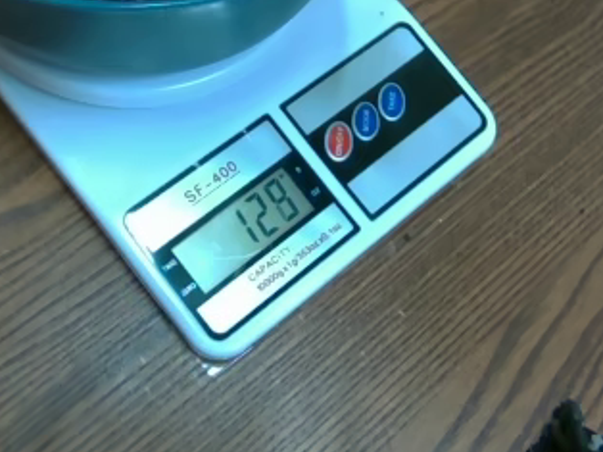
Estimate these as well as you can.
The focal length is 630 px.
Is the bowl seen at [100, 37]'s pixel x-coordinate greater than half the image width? No
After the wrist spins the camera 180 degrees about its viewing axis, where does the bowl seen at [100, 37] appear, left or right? Right
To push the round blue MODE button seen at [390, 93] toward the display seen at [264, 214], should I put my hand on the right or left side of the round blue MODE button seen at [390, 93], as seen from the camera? Right
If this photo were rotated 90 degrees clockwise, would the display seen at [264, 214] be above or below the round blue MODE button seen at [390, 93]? Above
